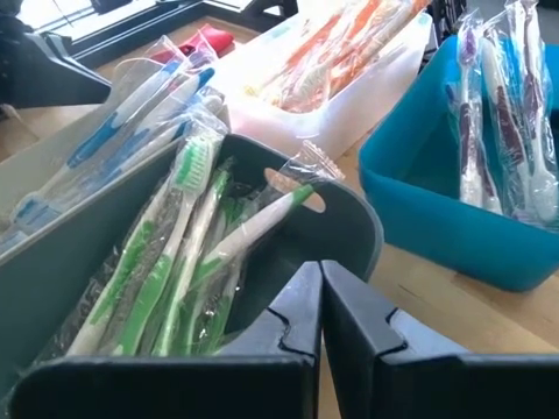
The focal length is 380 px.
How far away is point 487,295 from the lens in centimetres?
22.2

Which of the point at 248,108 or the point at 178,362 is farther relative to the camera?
the point at 248,108

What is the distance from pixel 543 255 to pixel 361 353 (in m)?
0.164

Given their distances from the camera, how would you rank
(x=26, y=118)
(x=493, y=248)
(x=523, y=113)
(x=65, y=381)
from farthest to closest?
(x=26, y=118)
(x=523, y=113)
(x=493, y=248)
(x=65, y=381)

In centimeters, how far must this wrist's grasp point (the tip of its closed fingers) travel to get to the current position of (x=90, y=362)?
8.1

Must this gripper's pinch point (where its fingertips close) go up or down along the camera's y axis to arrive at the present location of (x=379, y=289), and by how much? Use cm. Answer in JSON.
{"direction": "down", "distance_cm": 3.2}

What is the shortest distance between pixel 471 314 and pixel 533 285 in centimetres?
3.8

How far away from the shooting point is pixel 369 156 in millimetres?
237

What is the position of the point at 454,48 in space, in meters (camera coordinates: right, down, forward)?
(0.139, -0.127, 0.291)

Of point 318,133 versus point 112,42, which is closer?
point 318,133

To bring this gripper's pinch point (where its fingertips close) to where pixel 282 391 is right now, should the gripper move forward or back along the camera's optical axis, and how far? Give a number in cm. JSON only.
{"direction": "back", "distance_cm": 7.5}

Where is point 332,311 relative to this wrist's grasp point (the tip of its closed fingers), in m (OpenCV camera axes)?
(-0.002, 0.005, -0.024)

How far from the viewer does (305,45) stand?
33.0cm

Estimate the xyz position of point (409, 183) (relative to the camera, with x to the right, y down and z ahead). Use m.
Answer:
(0.101, -0.020, 0.289)

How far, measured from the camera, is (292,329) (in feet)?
0.212

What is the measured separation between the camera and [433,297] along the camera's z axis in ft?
0.741

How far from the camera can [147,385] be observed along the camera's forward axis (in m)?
0.034

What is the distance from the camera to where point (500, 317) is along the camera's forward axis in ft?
0.695

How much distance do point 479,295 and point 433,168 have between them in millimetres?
111

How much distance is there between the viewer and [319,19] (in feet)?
1.108

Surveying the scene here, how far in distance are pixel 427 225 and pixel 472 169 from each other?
64 mm

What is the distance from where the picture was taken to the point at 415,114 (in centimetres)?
28.1

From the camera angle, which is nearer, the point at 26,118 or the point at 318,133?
the point at 318,133

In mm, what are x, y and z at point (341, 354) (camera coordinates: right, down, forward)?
(13, 31, 79)

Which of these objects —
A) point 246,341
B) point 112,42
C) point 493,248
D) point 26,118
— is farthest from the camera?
point 112,42

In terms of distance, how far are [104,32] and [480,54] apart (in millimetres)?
512

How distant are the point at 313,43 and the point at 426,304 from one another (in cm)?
23.6
